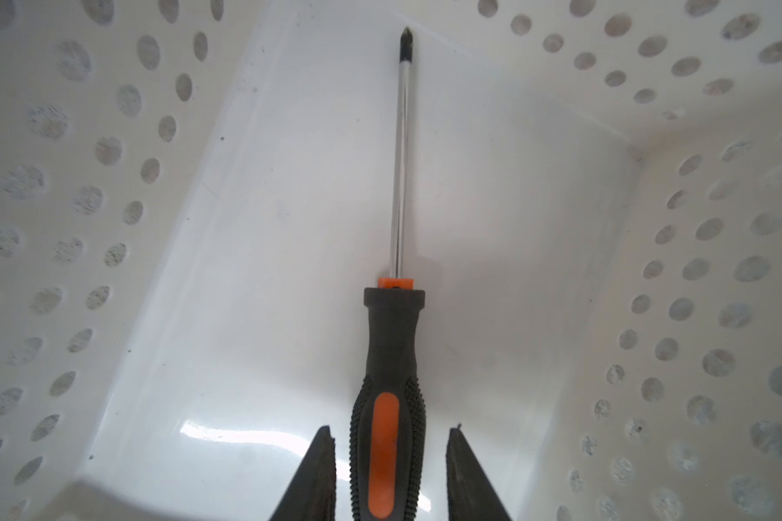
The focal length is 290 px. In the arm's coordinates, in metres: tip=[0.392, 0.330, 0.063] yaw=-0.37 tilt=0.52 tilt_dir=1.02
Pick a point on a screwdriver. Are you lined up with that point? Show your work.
Screwdriver: pixel (391, 343)
Going straight down, the gripper lands at: (418, 416)
Gap right in the image ≈ -0.011 m
Gap up in the image ≈ 0.025 m
Image right, in the arm's axes = (cos(yaw), sin(yaw)) = (cos(-0.37), sin(-0.37)) = (0.932, -0.362)
Image up, in the arm's axes = (-sin(yaw), cos(yaw)) = (0.362, 0.932)
Move = gap right × image right + gap up × image up = -0.011 × (0.932, -0.362) + 0.025 × (0.362, 0.932) = (-0.001, 0.027) m
New position = tip + move = (0.392, 0.330) + (-0.001, 0.027) = (0.391, 0.357) m
Distance to move = √((-0.001)² + 0.027²) = 0.027 m
Lined up (within 0.02 m)? 0.027 ≥ 0.02, so no
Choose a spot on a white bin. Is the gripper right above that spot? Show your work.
White bin: pixel (113, 149)
Going straight down, the gripper lands at: (418, 416)
Gap right in the image ≈ -0.098 m
Gap up in the image ≈ 0.084 m
Image right, in the arm's axes = (cos(yaw), sin(yaw)) = (cos(-0.37), sin(-0.37)) = (0.932, -0.362)
Image up, in the arm's axes = (-sin(yaw), cos(yaw)) = (0.362, 0.932)
Move = gap right × image right + gap up × image up = -0.098 × (0.932, -0.362) + 0.084 × (0.362, 0.932) = (-0.061, 0.114) m
New position = tip + move = (0.392, 0.330) + (-0.061, 0.114) = (0.331, 0.444) m
Distance to move = √((-0.061)² + 0.114²) = 0.129 m
Lined up (within 0.02 m)? 0.129 ≥ 0.02, so no
